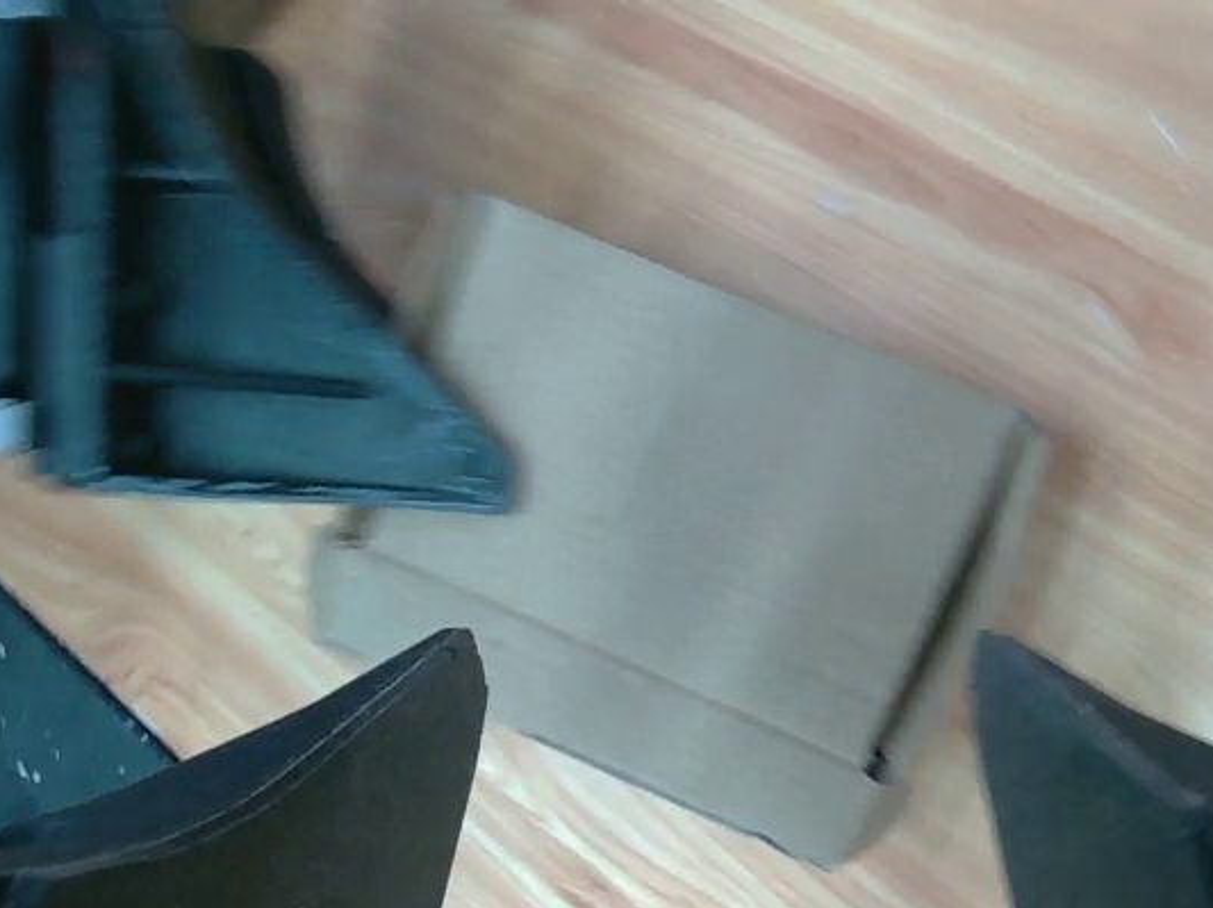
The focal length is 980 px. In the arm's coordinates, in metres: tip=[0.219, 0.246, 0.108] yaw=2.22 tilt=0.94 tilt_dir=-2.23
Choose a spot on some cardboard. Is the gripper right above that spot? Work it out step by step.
Cardboard: pixel (729, 590)
Where the gripper would land: (809, 629)
Error right in the picture ≈ -0.017 m
Error up in the picture ≈ 0.009 m
Picture right, in the arm's axes = (cos(yaw), sin(yaw)) = (cos(2.22), sin(2.22)) = (-0.605, 0.797)
Picture up, in the arm's axes = (-sin(yaw), cos(yaw)) = (-0.797, -0.605)
Move = error right * picture right + error up * picture up = -0.017 * (-0.605, 0.797) + 0.009 * (-0.797, -0.605) = (0.003, -0.019) m
Target = tip + move = (0.219, 0.246) + (0.003, -0.019) = (0.222, 0.227) m
Length of the move = sqrt(0.003^2 + (-0.019)^2) = 0.019 m
Lined up (within 0.02 m)? 0.019 < 0.02, so yes
